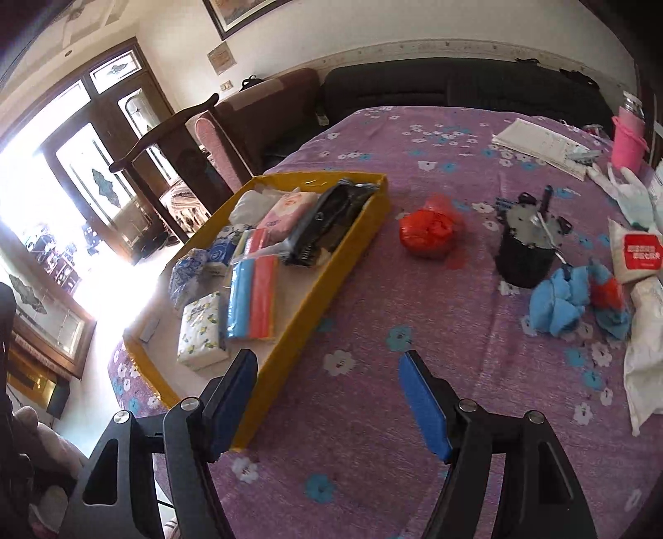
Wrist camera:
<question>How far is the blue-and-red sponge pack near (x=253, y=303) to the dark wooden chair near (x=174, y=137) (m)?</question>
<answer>0.787 m</answer>
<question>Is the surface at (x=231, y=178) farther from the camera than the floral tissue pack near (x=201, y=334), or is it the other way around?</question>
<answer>the surface at (x=231, y=178)</answer>
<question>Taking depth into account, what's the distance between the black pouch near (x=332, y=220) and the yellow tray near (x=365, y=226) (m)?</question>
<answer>0.040 m</answer>
